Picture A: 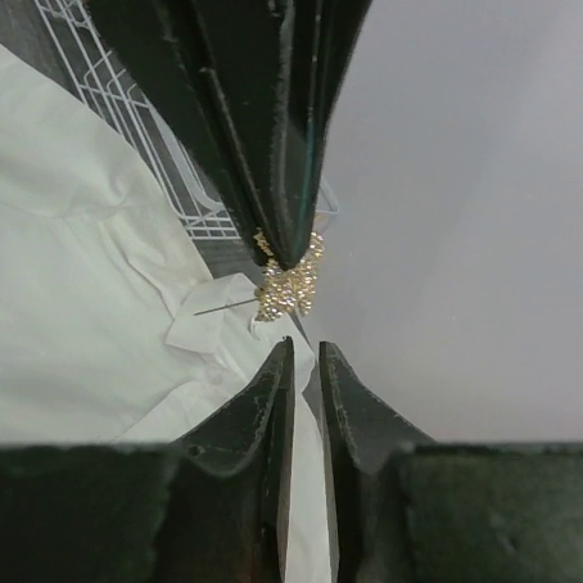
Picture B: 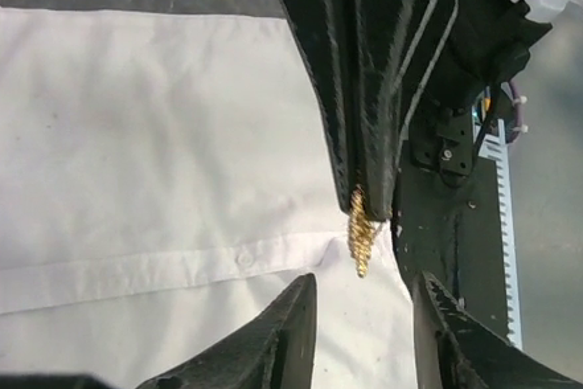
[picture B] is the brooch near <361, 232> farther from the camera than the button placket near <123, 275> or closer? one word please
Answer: closer
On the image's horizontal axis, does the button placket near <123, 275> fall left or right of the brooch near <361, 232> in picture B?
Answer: left
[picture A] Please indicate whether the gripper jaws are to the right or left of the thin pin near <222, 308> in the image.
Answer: right
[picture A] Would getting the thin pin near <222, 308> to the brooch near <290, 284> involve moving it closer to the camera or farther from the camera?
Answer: closer
